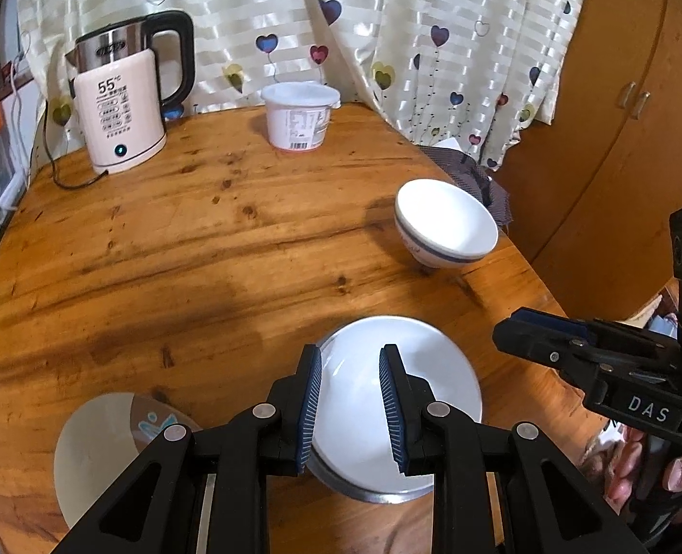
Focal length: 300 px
From the camera, how far is the spot at (330,25) in m?
Estimated at 0.427 m.
how far is it the spot at (577,201) to the kettle at (123,100)
(in m)
Looks like 1.137 m.
Please tell me the depth of the curtain at (398,28) as seen from the camera. (in m)
The camera is 0.474 m from the curtain at (398,28).
Determine whether the spot at (282,516) is positioned at a distance of less than 0.11 m from the camera. Yes or no?
No.
dist the spot at (330,25) to the spot at (416,75) in m?
0.255 m or so.
Where along the depth axis is the plastic tub at (300,117), counting from the camera in m?
Maybe 0.366 m.
Quick one: depth of the kettle at (123,100) in m?
I'd estimate 0.275 m.
The spot at (133,308) and the spot at (577,201): how much farther off is the second one in m?
About 0.471 m.
